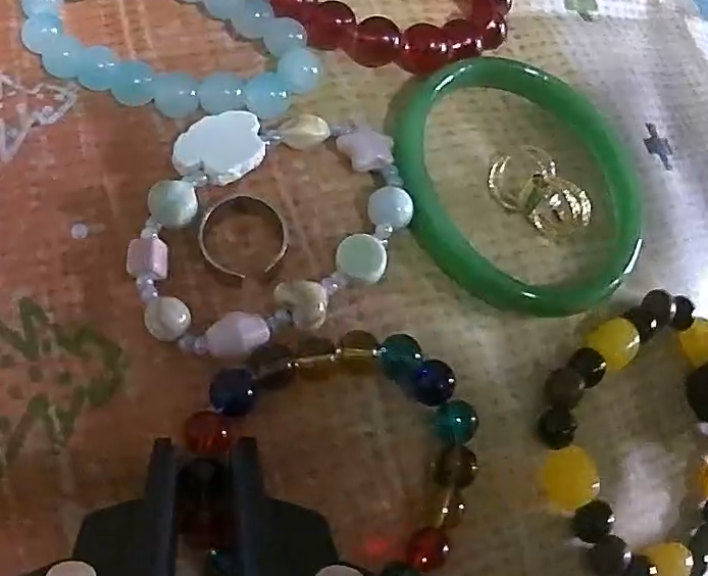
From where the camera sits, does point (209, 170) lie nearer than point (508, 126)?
Yes.

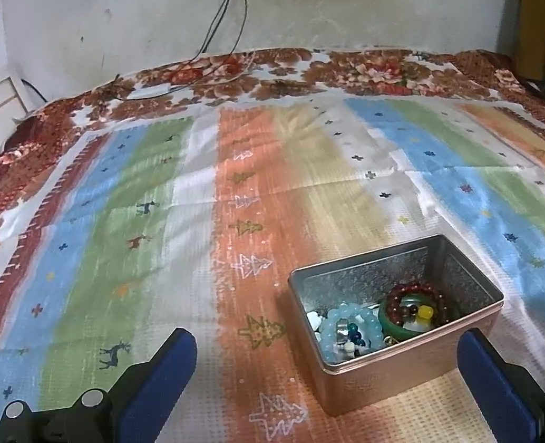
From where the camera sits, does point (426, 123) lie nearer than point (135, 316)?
No.

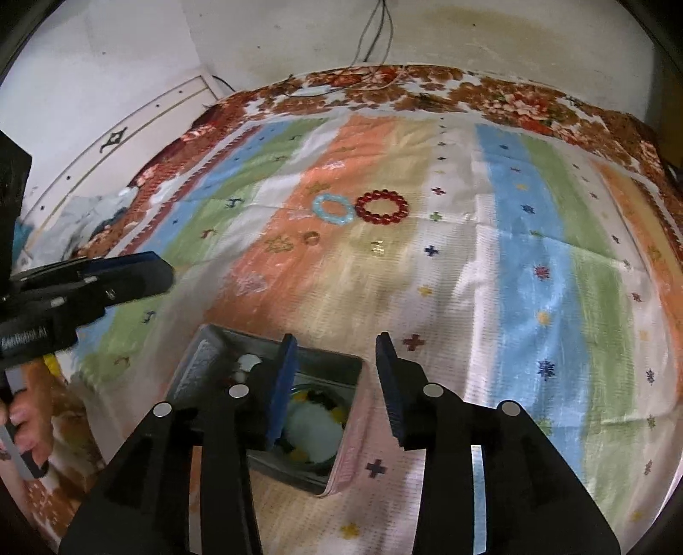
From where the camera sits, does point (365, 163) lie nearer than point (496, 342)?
No.

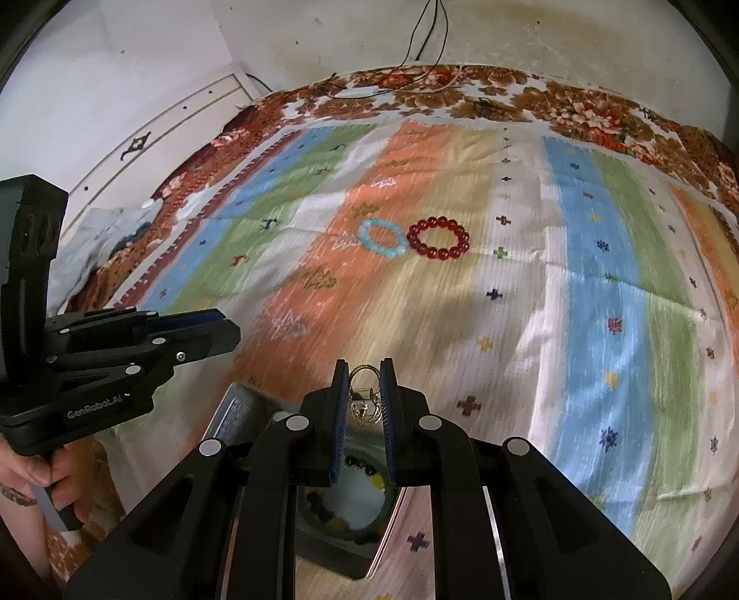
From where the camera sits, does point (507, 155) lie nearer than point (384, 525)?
No.

